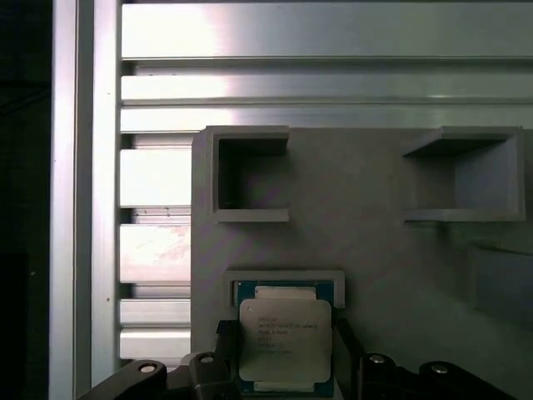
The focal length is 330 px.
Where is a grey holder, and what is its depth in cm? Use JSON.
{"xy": [478, 162], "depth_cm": 14.9}
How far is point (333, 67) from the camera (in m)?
0.179
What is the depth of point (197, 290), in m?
0.167
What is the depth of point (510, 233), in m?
0.169
